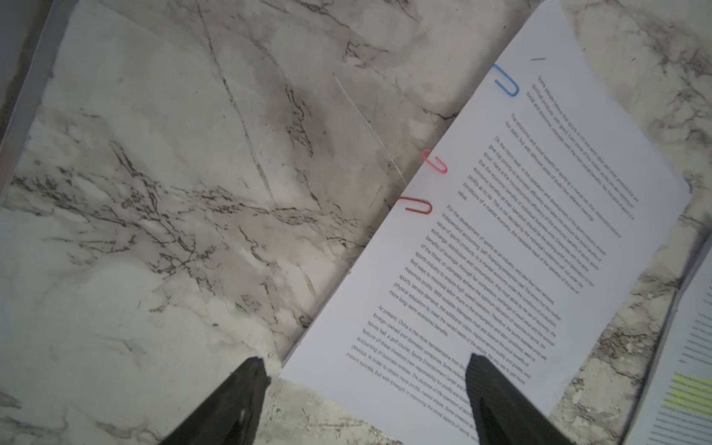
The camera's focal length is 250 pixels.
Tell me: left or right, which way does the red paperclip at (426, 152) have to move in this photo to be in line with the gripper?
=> left
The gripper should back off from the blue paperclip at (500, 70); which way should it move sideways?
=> left
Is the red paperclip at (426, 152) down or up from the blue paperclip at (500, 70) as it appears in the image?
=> down
